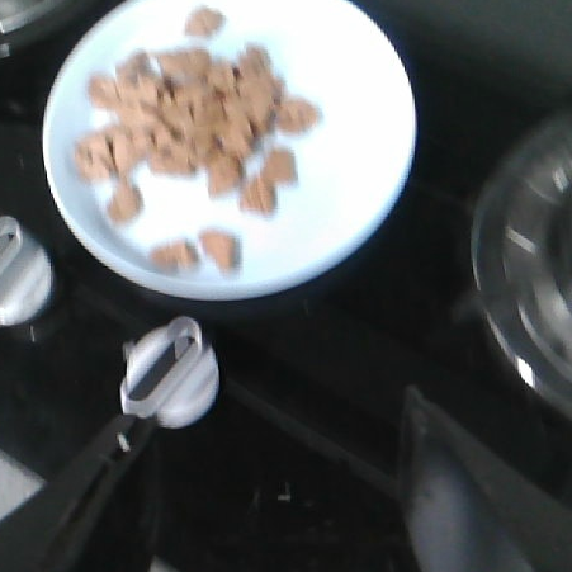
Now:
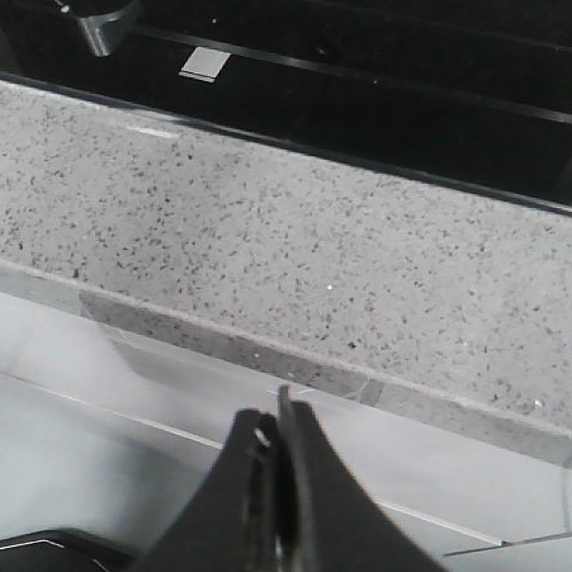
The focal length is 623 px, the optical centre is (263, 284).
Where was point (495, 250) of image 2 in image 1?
out of view
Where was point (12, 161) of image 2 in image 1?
out of view
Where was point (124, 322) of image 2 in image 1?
out of view
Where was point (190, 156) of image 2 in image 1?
out of view
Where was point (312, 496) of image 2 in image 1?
on the gripper
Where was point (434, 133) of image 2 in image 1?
out of view
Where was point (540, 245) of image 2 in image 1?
out of view
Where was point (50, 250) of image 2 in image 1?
out of view
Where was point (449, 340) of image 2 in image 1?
out of view
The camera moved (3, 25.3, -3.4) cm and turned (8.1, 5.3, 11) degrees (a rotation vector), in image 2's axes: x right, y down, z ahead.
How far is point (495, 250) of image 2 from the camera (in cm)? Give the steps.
In image 1: out of view, so can't triangulate
Depth by eye ~ 24.0 cm
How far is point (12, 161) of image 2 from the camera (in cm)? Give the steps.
In image 1: out of view, so can't triangulate
Depth by eye ~ 27.3 cm
